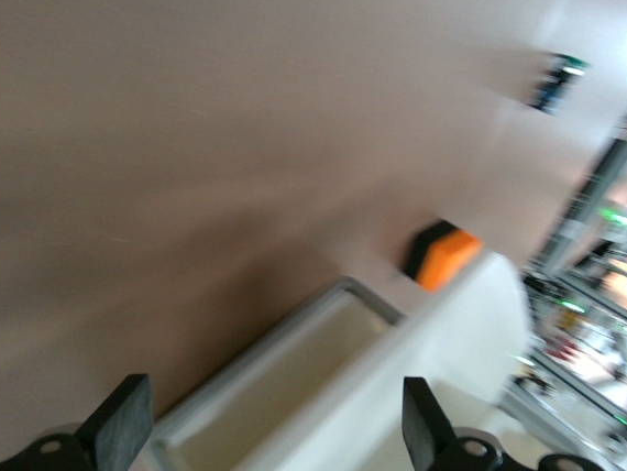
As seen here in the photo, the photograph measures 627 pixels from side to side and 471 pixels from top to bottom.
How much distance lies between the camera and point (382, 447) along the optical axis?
1.284 ft

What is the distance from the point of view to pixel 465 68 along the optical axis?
0.448 meters

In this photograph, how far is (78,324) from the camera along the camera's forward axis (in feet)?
0.927

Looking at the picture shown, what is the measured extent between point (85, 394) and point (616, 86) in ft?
3.576

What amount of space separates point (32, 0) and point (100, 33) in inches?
1.15

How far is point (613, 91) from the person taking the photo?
0.912 meters

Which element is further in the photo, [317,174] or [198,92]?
[317,174]

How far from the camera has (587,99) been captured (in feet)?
2.672

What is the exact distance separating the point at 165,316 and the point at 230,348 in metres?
0.111

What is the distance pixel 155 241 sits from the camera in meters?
0.291

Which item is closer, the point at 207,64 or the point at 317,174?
the point at 207,64

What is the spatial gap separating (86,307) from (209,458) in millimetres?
216

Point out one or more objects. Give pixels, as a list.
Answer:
- drawer (279, 392)

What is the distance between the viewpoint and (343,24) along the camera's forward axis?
30.2 cm

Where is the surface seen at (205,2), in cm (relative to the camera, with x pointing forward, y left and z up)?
(22.6, 5.8, 12.5)

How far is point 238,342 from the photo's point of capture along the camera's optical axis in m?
0.434

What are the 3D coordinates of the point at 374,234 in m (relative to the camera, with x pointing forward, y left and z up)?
(0.514, -0.073, 0.001)

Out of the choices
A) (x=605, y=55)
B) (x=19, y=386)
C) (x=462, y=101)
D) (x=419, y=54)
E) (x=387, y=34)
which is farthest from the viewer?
(x=605, y=55)
